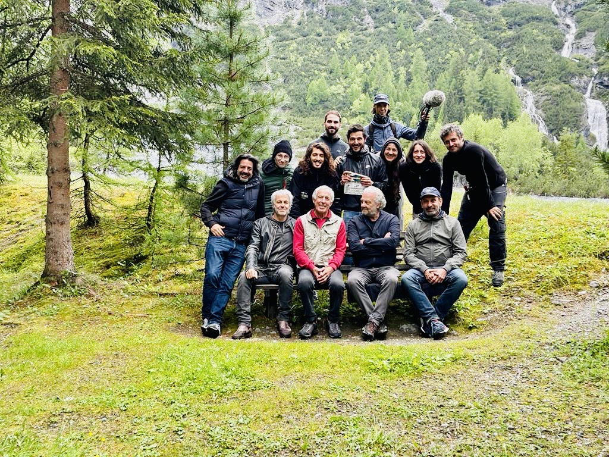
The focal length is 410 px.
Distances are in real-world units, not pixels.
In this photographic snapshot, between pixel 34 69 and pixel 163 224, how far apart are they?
3.77 m

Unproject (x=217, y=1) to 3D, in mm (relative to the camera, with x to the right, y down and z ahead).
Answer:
(-1570, -4115, 7406)

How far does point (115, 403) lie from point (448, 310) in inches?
161

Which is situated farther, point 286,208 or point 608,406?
point 286,208

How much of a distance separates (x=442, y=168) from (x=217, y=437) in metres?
4.78

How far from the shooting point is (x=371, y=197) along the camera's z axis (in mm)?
5574

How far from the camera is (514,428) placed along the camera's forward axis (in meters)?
3.04

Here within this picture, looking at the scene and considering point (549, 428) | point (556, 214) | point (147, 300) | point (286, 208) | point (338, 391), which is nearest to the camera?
point (549, 428)

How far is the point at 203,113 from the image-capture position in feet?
24.0

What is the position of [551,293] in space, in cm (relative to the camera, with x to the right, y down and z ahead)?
(349, 92, 579)

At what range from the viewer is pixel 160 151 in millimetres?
8258

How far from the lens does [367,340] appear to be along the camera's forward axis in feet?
16.8

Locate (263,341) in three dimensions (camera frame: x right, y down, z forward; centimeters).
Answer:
(-50, 138, 496)

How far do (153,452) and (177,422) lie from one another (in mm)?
350

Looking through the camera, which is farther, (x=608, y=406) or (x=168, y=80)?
(x=168, y=80)

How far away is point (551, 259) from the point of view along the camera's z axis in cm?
654

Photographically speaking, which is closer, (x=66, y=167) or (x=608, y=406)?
(x=608, y=406)

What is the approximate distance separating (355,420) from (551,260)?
4901 mm

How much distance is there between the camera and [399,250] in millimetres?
6551

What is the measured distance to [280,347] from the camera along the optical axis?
4.70m

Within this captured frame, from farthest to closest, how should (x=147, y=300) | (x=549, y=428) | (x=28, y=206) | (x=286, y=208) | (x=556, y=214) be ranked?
(x=28, y=206) > (x=556, y=214) > (x=147, y=300) > (x=286, y=208) > (x=549, y=428)

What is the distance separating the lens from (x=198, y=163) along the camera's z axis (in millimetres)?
7680

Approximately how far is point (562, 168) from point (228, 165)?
48.3 m
